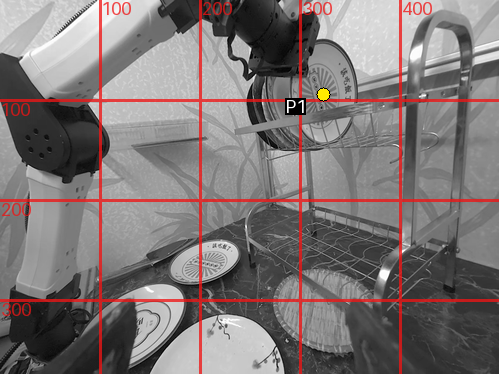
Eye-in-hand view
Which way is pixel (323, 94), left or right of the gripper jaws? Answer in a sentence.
Aligning the TCP with pixel (323, 94) requires a shift to the right.
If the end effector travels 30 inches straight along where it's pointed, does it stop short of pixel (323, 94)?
no
